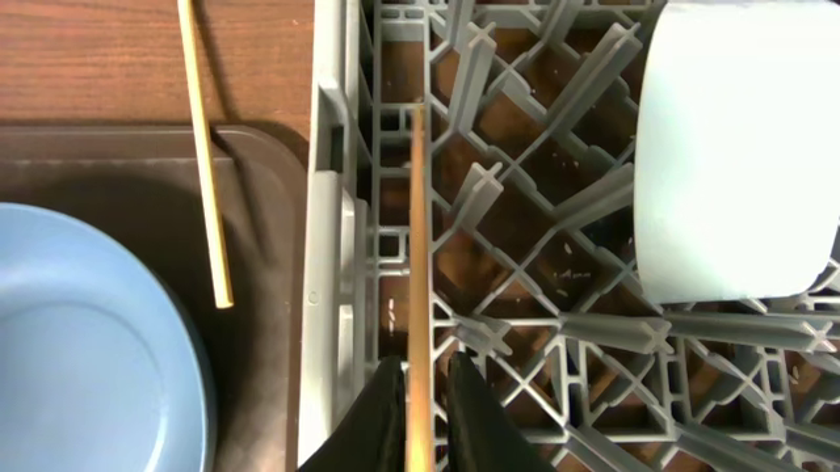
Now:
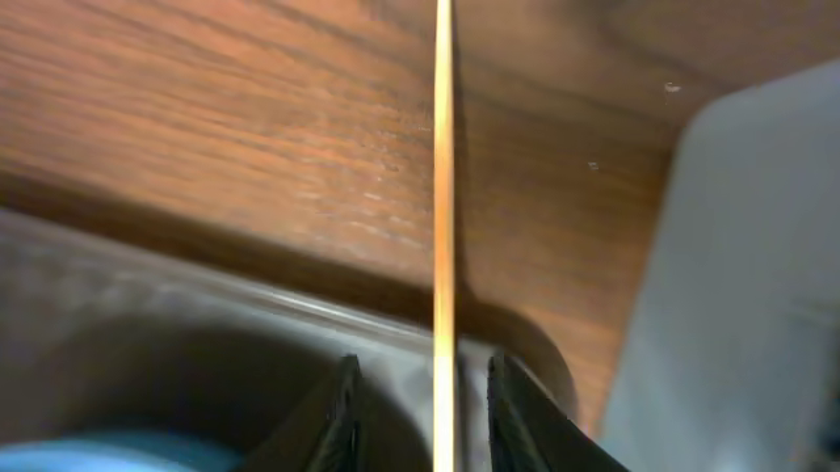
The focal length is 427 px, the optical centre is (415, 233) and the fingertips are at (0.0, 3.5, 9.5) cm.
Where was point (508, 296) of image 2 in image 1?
[261, 112]
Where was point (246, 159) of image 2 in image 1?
[70, 73]
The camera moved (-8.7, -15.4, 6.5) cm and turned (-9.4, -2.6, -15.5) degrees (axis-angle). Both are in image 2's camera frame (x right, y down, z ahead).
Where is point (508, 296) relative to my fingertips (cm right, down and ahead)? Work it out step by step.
Same point in image 1: (261, 112)
Lens distortion: small
Without the rotation = (261, 112) rotated by (9.4, 2.6, 15.5) degrees = (322, -2)
Parallax in y = -2 − 296 = -298 px
Pixels from centre = -2 − 233 = -235 px
Depth = (focal length × move down − pixels from centre × move ahead) ÷ parallax = (427 × (-15.4) − (-235) × 6.5) ÷ (-298) = (-6575.8 − (-1527.5)) ÷ (-298) = -5048.3 ÷ (-298) = 16.9 cm
Right of the camera = (x − centre x) × depth ÷ focal length = (508 − 415) × 16.9 ÷ 427 = 3.7 cm
Down from the camera = (y − centre y) × depth ÷ focal length = (296 − 233) × 16.9 ÷ 427 = 2.5 cm
From the fingertips = (right, down, depth) − fingertips = (3.7, 2.5, 16.9) − (0.0, 3.5, 9.5) = (3.7, -1.0, 7.4) cm
Between the fingers? no
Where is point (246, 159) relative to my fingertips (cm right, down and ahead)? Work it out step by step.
Same point in image 1: (70, 73)
Lens distortion: small
Without the rotation = (70, 73) rotated by (9.4, 2.6, 15.5) degrees = (137, -98)
Parallax in y = -98 − 159 = -257 px
Pixels from centre = -98 − 233 = -331 px
Depth = (focal length × move down − pixels from centre × move ahead) ÷ parallax = (427 × (-15.4) − (-331) × 6.5) ÷ (-257) = (-6575.8 − (-2151.5)) ÷ (-257) = -4424.3 ÷ (-257) = 17.2 cm
Right of the camera = (x − centre x) × depth ÷ focal length = (246 − 415) × 17.2 ÷ 427 = -6.8 cm
Down from the camera = (y − centre y) × depth ÷ focal length = (159 − 233) × 17.2 ÷ 427 = -3.0 cm
From the fingertips = (right, down, depth) − fingertips = (-6.8, -3.0, 17.2) − (0.0, 3.5, 9.5) = (-6.8, -6.5, 7.7) cm
Between the fingers? no
